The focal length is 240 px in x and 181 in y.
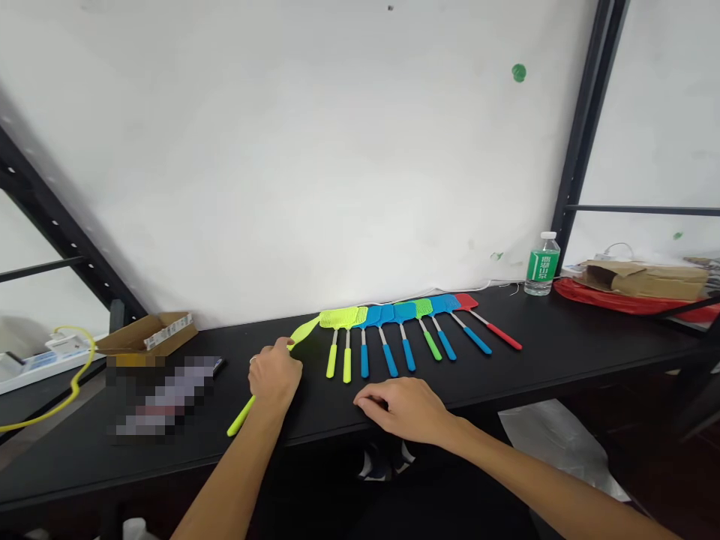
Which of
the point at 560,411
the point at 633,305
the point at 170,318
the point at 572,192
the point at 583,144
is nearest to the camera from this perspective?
the point at 633,305

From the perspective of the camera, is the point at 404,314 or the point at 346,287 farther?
the point at 346,287

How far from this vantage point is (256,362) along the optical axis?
41.9 centimetres

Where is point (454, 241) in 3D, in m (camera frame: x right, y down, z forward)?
(0.270, -0.107, 0.648)

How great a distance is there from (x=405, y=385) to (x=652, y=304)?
58.6 centimetres

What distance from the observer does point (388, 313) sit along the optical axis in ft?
2.037

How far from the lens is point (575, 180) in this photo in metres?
0.557

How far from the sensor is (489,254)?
0.676m

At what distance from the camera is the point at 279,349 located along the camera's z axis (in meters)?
0.435

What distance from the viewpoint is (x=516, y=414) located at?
3.044 feet

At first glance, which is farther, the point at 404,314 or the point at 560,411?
the point at 560,411

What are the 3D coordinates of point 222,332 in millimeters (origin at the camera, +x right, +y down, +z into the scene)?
(-358, 219, 685)

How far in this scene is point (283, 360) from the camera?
415 millimetres

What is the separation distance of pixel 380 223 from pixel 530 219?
17.03 inches

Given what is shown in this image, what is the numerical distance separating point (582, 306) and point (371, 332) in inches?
20.95

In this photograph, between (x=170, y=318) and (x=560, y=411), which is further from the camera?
(x=560, y=411)

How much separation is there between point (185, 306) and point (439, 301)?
683 mm

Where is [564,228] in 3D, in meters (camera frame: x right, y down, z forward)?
(0.596, -0.159, 0.628)

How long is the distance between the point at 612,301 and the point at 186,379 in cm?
90.4

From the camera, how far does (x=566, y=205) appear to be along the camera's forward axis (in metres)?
0.581

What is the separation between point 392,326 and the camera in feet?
1.833

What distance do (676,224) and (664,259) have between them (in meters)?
0.205

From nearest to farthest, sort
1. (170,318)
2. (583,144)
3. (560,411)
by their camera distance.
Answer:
(583,144), (170,318), (560,411)
